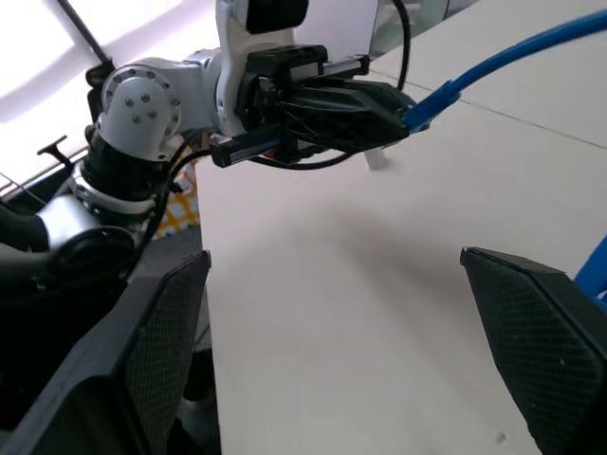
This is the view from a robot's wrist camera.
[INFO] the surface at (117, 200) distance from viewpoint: 29.8 cm.
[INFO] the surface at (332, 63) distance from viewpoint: 22.5 cm.
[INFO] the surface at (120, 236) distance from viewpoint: 31.1 cm.
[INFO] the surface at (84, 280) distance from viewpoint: 31.1 cm.
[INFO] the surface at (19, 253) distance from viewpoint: 29.4 cm.
